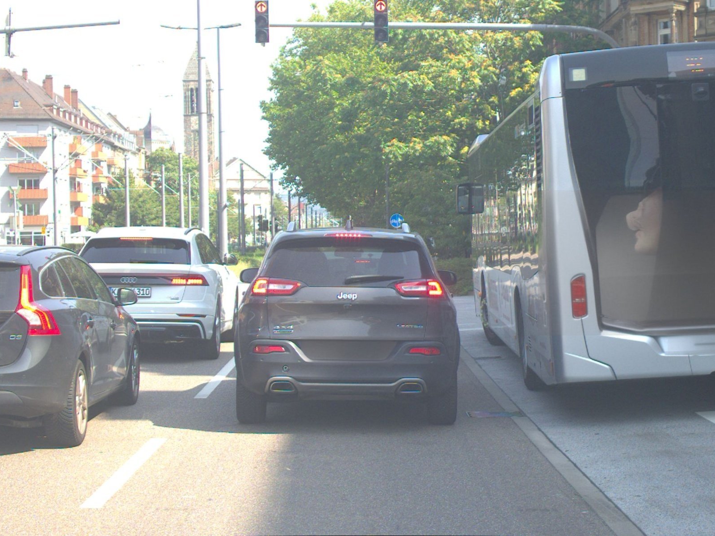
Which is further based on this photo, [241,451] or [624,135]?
[624,135]

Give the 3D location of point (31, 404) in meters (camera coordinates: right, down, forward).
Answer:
(-2.25, 0.94, 10.58)

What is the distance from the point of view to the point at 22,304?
10614 millimetres

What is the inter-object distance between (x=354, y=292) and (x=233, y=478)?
7.75ft

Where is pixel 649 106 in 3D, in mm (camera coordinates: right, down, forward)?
(2270, -1248, 11891)

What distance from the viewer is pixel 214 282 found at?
18.6 meters

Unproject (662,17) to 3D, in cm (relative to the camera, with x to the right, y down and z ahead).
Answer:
(1353, -1104, 6771)

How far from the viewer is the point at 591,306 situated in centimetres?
1218

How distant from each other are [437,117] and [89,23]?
45.2m

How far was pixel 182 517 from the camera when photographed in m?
8.52

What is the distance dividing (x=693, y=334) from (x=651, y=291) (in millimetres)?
478

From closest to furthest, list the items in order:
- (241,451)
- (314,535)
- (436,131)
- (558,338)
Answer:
1. (314,535)
2. (241,451)
3. (558,338)
4. (436,131)

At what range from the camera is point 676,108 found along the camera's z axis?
1201 cm

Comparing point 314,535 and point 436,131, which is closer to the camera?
point 314,535

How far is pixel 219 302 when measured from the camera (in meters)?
18.6

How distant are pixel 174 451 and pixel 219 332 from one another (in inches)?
290

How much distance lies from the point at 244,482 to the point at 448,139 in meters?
57.8

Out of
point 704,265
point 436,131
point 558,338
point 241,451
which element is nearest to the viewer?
point 241,451

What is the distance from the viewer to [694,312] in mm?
12076

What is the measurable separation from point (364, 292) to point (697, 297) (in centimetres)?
264

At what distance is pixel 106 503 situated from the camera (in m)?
8.97

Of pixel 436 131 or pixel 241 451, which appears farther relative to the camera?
pixel 436 131

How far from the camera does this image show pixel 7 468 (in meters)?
10.3
